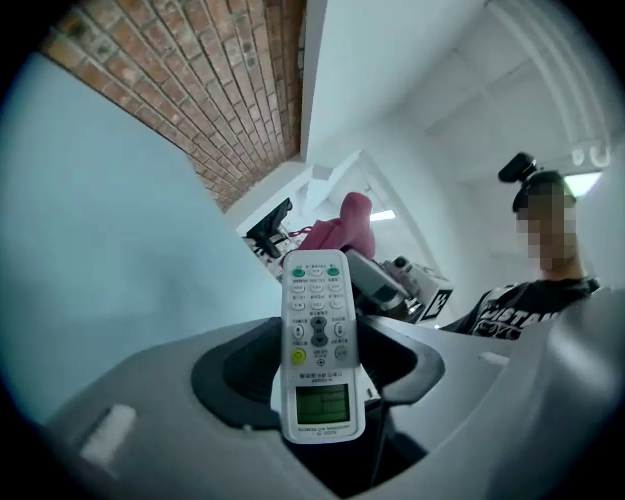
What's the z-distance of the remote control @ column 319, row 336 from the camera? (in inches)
3.8

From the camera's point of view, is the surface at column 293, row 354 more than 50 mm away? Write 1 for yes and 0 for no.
1

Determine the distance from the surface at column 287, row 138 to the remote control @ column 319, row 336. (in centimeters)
131.4

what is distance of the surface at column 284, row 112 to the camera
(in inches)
27.8

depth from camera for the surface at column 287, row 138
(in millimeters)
1003

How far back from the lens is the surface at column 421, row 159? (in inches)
60.8

